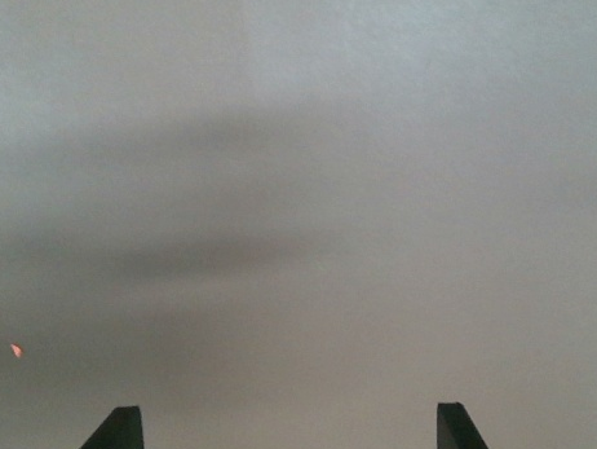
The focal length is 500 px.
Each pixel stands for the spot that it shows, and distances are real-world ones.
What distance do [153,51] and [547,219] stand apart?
1.288 ft

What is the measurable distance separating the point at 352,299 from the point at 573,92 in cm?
27.9

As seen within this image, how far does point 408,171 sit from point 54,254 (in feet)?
1.155

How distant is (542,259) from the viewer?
0.476 metres

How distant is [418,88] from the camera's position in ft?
1.437

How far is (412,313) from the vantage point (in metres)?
0.499

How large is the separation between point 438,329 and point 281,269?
0.172 m

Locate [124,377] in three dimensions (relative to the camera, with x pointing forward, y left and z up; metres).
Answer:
(0.536, 0.184, -0.162)

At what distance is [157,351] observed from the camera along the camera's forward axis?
0.526m

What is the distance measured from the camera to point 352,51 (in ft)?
1.418

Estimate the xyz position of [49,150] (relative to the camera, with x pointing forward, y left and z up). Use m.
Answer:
(0.471, 0.229, 0.068)

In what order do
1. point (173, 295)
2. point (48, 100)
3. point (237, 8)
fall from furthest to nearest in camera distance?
point (173, 295) > point (48, 100) > point (237, 8)

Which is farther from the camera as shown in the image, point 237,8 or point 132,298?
point 132,298

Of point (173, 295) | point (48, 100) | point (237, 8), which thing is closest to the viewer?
point (237, 8)

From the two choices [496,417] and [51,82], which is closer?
[51,82]

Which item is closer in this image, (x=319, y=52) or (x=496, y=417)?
(x=319, y=52)

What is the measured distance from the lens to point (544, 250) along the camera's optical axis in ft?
1.554

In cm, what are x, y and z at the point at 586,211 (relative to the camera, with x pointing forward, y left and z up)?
(46.1, -27.4, 1.2)

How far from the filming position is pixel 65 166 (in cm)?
47.5

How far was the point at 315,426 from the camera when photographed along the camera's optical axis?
54.3cm

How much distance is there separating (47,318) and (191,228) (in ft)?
0.602

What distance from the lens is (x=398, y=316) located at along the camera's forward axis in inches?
19.72

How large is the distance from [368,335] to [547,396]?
0.681 feet
